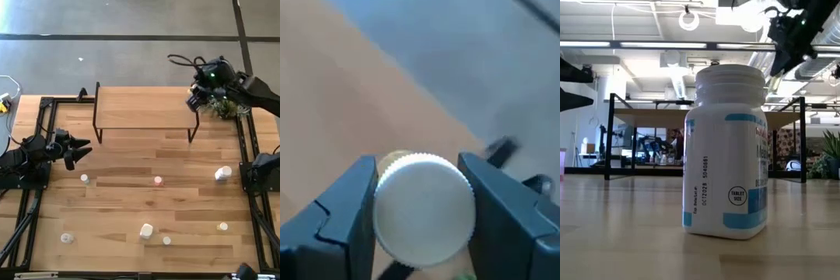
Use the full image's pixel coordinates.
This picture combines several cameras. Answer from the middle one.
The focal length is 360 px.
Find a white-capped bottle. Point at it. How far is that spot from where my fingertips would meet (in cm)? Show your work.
Where the fingertips would meet: pixel (419, 170), depth ≈ 10.9 cm
White-capped bottle: pixel (423, 209), depth ≈ 8.6 cm
Ahead = object depth − fingertip depth = 8.6 − 10.9 = -2.3 cm
Right of the fingertips ≈ -0.1 cm
Down from the fingertips ≈ 0.6 cm
Distance = √(ahead² + right² + down²) = √((-2.3)² + (-0.1)² + 0.6²) = 2.4 cm
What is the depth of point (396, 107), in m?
0.244
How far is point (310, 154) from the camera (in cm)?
22.0
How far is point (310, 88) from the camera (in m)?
0.238
